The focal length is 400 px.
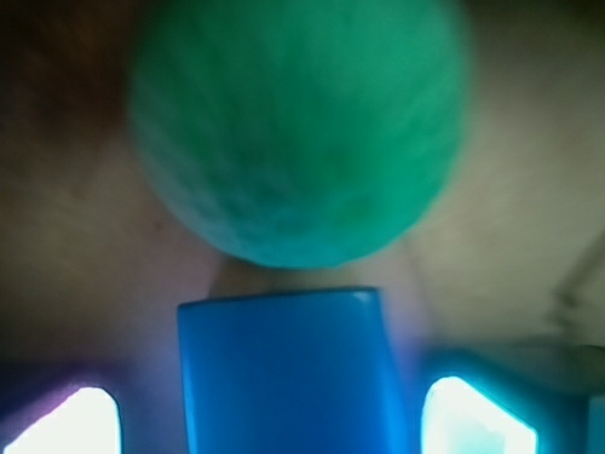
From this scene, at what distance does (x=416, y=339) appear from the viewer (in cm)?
7.4

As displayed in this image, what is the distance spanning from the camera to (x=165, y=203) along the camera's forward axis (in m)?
0.072

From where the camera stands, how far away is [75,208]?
0.234 ft

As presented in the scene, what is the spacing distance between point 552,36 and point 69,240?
9.8 cm

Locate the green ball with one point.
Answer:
(299, 104)

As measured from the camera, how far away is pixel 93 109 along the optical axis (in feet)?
0.235

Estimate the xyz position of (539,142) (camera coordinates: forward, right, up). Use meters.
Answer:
(0.075, 0.043, 0.015)

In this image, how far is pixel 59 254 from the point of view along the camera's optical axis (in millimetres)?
71

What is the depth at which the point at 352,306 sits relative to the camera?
6.9 centimetres

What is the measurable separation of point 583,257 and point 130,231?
0.274 feet

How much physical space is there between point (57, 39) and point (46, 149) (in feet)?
0.071

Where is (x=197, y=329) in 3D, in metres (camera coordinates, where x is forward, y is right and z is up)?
(0.068, -0.018, -0.018)

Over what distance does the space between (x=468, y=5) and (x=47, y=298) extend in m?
0.096

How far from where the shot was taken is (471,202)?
74mm

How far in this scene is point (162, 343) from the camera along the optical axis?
0.072 meters

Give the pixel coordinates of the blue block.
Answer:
(288,408)
